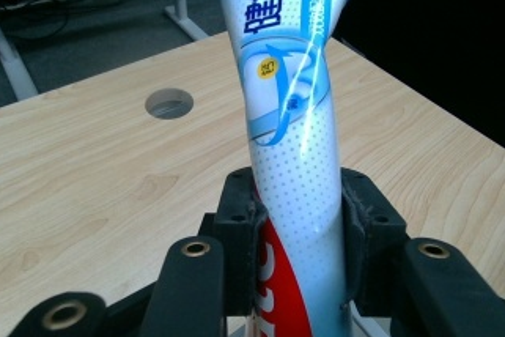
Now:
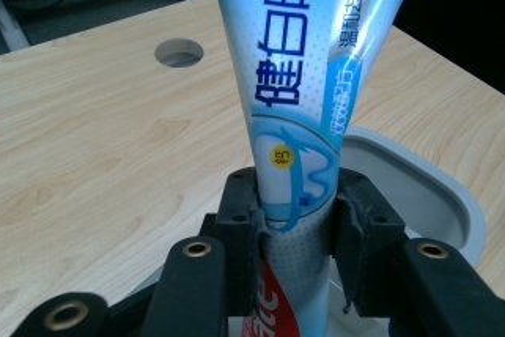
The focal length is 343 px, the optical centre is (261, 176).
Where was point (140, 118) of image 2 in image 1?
[129, 175]
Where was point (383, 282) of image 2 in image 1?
on the gripper
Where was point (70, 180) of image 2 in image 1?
[56, 243]
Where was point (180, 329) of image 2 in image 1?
on the gripper
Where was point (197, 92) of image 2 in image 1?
[186, 145]
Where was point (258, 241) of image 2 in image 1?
on the gripper
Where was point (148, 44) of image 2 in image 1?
[139, 95]
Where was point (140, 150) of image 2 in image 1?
[128, 209]
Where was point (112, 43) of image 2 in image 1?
[103, 94]
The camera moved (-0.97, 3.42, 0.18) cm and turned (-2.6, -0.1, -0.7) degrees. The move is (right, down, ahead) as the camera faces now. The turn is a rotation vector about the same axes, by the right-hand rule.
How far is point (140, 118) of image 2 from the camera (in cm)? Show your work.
Same point in image 1: (129, 175)
Lens distortion: small
Corrected for the turn = (129, 175) rotated by (2.6, 0.1, 0.7) degrees = (130, 158)
Parallax in y = 158 - 118 = 40 px
Pixels from centre = 158 - 176 = -18 px
Depth = (focal length * move down - pixels from centre * move ahead) / parallax = (343 * 3.42 - (-18) * 0.18) / 40 = (1173.06 - (-3.24)) / 40 = 1176.3 / 40 = 29.4 cm
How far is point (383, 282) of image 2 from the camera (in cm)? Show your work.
Same point in image 1: it moves with the camera, so can't triangulate
Depth: about 7.8 cm
